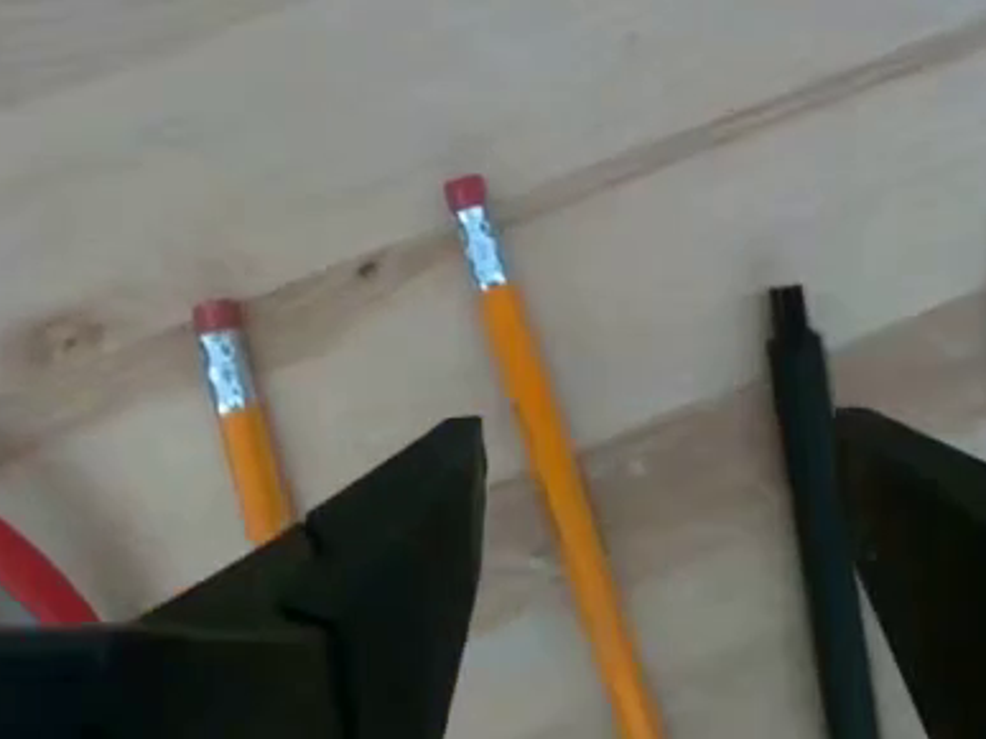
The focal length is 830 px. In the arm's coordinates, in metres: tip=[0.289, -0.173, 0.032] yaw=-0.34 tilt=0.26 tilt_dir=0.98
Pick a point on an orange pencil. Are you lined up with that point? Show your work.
Orange pencil: at (523, 370)
Going straight down, the gripper lands at: (613, 367)
Gap right in the picture ≈ -0.017 m
Gap up in the picture ≈ 0.000 m
Picture right, in the arm's axes = (cos(yaw), sin(yaw)) = (cos(-0.34), sin(-0.34)) = (0.943, -0.333)
Picture up, in the arm's axes = (-sin(yaw), cos(yaw)) = (0.333, 0.943)
Move = gap right × picture right + gap up × picture up = -0.017 × (0.943, -0.333) + 0.000 × (0.333, 0.943) = (-0.016, 0.006) m
New position = tip + move = (0.289, -0.173) + (-0.016, 0.006) = (0.273, -0.167) m
Distance to move = √((-0.016)² + 0.006²) = 0.017 m
Lined up (within 0.02 m)? 0.017 < 0.02, so yes
